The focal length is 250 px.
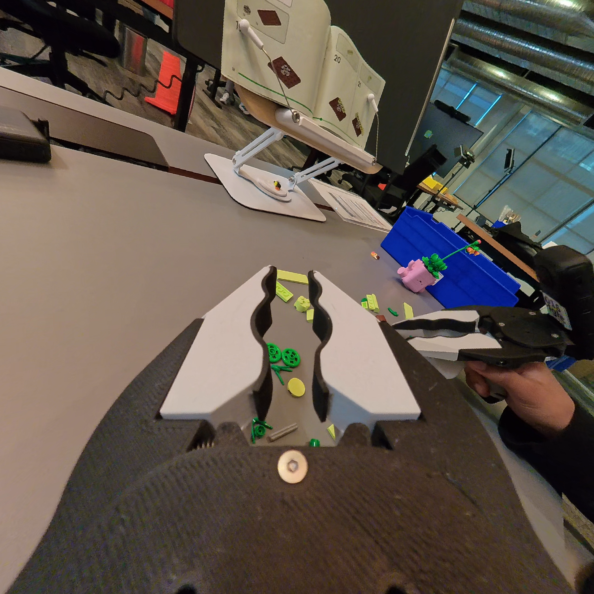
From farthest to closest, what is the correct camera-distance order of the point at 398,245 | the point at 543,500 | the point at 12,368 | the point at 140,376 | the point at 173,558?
the point at 398,245
the point at 543,500
the point at 12,368
the point at 140,376
the point at 173,558

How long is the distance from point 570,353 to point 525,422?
9.8 centimetres

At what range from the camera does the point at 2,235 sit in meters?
0.175

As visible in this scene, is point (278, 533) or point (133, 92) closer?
point (278, 533)

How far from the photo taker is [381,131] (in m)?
0.440

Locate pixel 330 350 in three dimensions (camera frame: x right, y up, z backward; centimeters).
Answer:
(1.1, -1.8, -8.2)

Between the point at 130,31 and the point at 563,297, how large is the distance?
13.439 feet

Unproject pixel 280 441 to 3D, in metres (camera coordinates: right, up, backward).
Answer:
(-0.011, -0.101, -0.175)

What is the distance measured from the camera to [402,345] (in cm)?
8.5

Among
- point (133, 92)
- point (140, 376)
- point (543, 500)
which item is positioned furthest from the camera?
point (133, 92)

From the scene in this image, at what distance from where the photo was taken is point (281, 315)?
0.264 meters

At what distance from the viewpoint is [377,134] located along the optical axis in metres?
0.416

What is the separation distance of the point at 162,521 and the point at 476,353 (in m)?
0.296

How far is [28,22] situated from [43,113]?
5.536 ft

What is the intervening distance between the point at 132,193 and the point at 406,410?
1.098 ft

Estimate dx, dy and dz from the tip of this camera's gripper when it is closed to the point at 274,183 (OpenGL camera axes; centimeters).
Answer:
(-4.4, 20.9, -34.0)

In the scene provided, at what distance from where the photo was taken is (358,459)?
5.1cm

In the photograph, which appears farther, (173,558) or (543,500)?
(543,500)

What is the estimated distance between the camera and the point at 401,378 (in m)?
0.073

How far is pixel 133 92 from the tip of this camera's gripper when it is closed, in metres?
3.308

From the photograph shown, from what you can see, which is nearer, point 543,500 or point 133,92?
point 543,500

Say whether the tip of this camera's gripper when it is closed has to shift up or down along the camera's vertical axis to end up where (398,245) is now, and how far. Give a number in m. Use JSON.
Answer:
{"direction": "up", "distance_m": 0.105}

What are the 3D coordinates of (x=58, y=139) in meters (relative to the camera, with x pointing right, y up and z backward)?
(-0.267, 0.177, -0.280)

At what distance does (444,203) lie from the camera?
421.1 centimetres

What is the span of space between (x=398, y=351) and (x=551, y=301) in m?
0.289

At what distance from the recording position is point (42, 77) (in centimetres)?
141.5

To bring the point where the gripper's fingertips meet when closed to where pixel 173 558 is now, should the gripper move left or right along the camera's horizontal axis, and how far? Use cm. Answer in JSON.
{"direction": "left", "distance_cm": 2.0}
